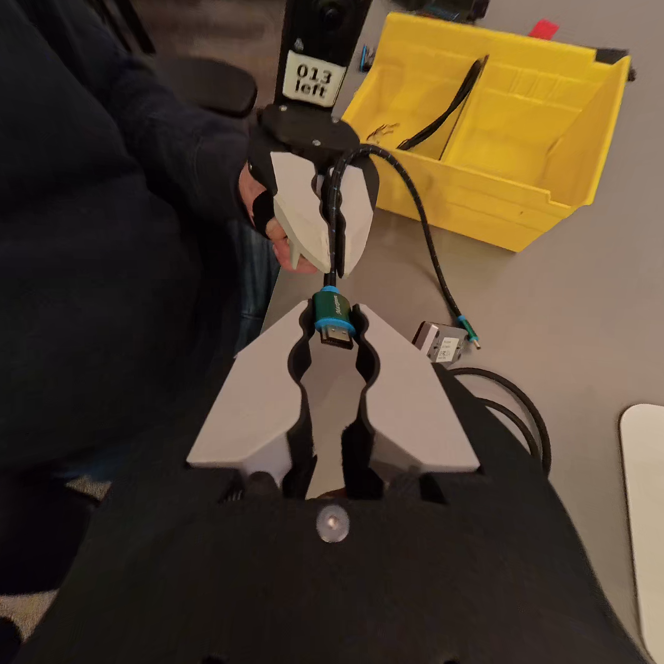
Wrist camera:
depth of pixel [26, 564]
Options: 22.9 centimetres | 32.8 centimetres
22.9 centimetres
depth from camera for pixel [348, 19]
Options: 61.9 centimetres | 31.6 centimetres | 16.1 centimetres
16.1 centimetres
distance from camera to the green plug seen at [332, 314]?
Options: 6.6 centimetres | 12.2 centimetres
12.2 centimetres
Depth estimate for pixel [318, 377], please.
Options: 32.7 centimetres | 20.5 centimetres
32.7 centimetres
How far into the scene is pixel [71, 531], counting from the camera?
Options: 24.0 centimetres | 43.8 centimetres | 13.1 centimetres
24.0 centimetres
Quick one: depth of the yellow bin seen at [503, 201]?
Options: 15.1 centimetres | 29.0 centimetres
29.0 centimetres
